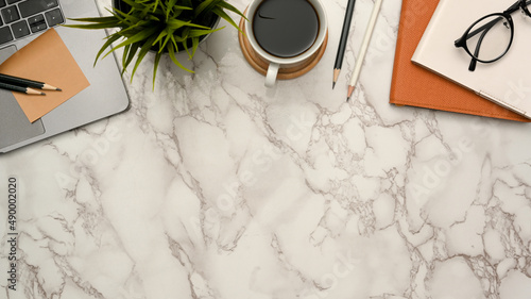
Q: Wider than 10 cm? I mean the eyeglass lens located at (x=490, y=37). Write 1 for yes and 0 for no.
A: 0
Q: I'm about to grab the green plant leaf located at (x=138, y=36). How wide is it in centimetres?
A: 0.7 cm
